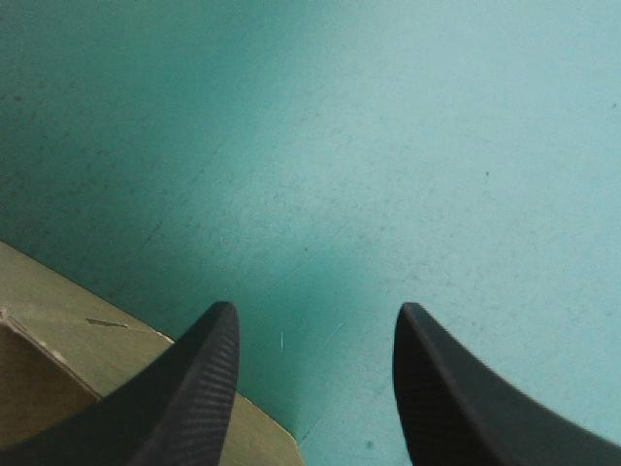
please estimate depth for the spot at pixel [41, 17]
(Unit: inches) 11.6
Find the difference in distance from the camera, the spot at pixel [81, 85] versus the spot at pixel [524, 398]. (Unit: inches) 8.3
Let me know the depth of the spot at pixel [512, 99]. (Unit: inches) 11.5
Depth to the spot at pixel [207, 239], please. (Unit: inches) 11.2
How far does the camera sit from the spot at pixel [460, 230]? (Unit: inches) 11.2
From where this photo was taken, how far away is the spot at pixel [549, 216]? (Unit: inches) 11.2
